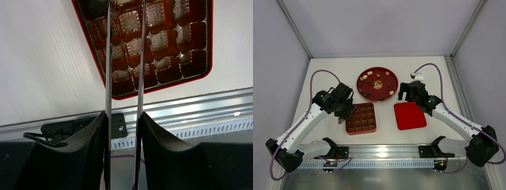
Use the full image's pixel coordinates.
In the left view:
Could you estimate how far the tray at pixel (x=158, y=88) is from the fingertips of the gripper? [mm] Leave out the unit.
Answer: 139
